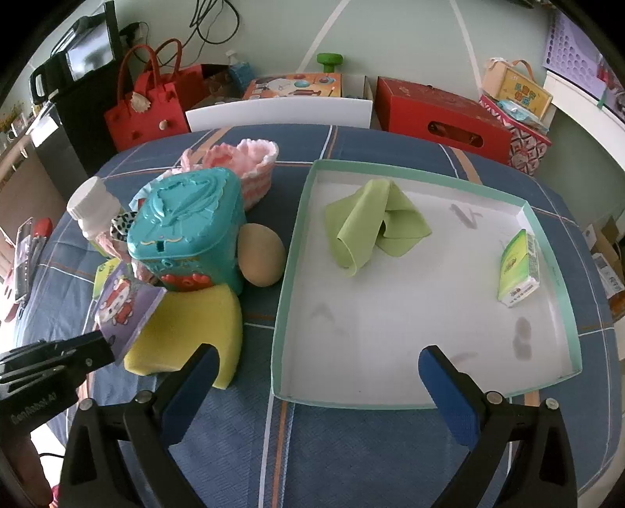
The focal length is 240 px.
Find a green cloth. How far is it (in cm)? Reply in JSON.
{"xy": [378, 215], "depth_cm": 17.9}
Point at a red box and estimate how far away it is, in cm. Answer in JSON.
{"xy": [430, 113], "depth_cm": 38.7}
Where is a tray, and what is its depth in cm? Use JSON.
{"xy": [350, 339], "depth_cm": 17.2}
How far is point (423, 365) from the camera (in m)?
0.101
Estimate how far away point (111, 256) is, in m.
0.206
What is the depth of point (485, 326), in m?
0.171
